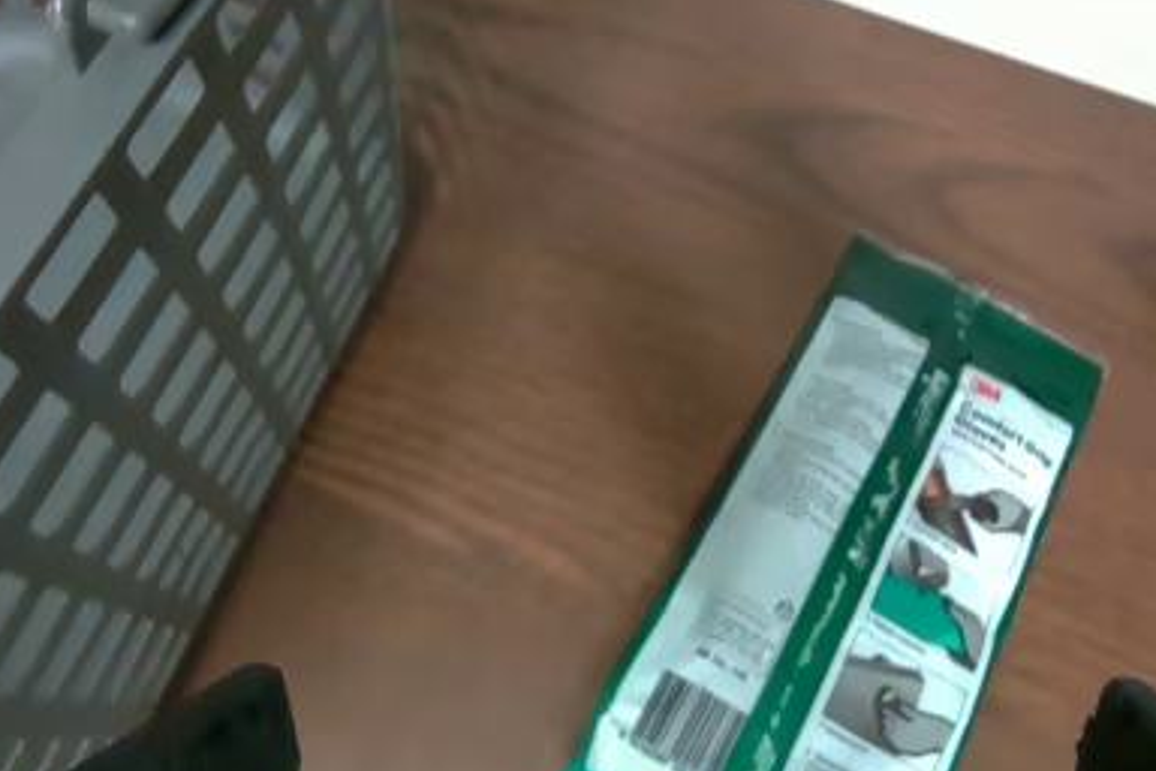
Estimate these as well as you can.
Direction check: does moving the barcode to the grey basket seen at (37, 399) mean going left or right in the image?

left

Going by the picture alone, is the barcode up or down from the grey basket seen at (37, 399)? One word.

down

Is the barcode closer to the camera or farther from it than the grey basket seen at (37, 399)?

farther

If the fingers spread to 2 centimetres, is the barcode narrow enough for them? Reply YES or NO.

NO.

